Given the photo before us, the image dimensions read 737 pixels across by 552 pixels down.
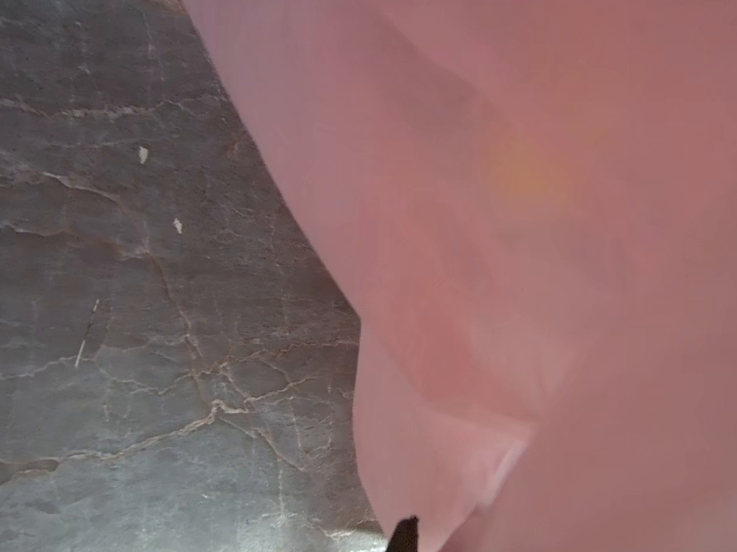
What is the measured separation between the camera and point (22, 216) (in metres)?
0.182

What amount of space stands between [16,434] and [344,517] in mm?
126

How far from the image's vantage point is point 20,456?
0.567 feet

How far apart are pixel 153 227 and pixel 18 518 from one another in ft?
0.360

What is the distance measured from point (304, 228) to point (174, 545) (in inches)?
5.27

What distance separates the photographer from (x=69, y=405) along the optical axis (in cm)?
17.7

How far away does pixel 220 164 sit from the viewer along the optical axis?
7.73 inches

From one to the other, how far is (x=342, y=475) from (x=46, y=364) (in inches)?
4.73

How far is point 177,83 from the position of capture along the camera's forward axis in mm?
197

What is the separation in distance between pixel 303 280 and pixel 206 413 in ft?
0.214

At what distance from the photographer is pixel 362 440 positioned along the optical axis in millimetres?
194

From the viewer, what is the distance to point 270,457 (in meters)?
0.186

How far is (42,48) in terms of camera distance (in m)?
0.190

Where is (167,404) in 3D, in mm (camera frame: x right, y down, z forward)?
(-79, 50, 182)

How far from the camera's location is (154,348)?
0.184 metres

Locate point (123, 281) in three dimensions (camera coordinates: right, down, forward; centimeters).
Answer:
(-9.4, 0.3, 18.5)

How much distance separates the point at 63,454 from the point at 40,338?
0.136 feet

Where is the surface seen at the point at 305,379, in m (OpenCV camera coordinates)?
(-0.027, 0.045, 0.192)
